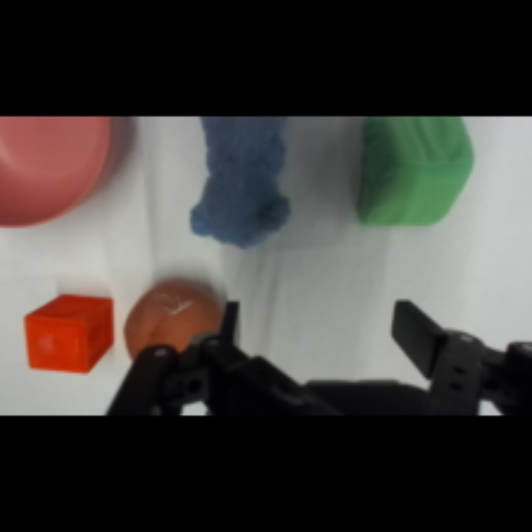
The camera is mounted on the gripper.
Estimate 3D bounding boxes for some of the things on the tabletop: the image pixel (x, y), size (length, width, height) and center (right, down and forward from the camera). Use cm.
blue teddy bear: [241, 205]; [9.7, 7.0, 7.4]; [-1.8, -6.9, 23.3] cm
green block: [414, 167]; [8.7, 7.0, 5.4]; [11.8, -7.6, 24.0] cm
red cube: [72, 333]; [5.9, 5.9, 4.6]; [-18.8, 6.4, 28.4] cm

